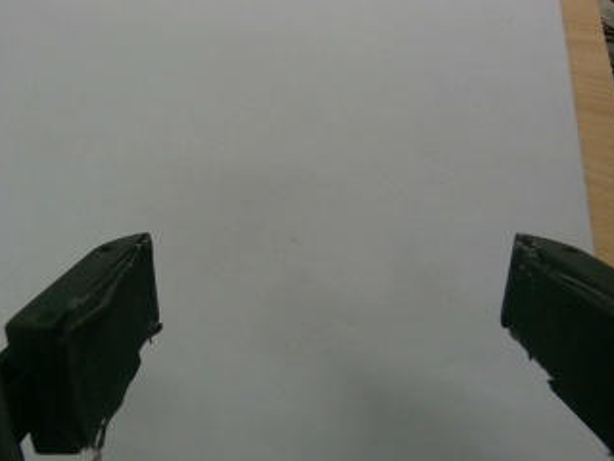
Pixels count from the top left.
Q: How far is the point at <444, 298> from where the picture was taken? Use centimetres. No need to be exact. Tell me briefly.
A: Roughly 16 cm from the viewpoint.
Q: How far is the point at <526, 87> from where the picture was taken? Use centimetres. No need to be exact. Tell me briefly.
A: Roughly 23 cm from the viewpoint.
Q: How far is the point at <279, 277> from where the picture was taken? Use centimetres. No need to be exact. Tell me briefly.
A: Roughly 16 cm from the viewpoint.
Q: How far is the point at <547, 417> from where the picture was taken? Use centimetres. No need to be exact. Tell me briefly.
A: Roughly 14 cm from the viewpoint.
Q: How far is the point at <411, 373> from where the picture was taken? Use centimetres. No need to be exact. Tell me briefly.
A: Roughly 14 cm from the viewpoint.
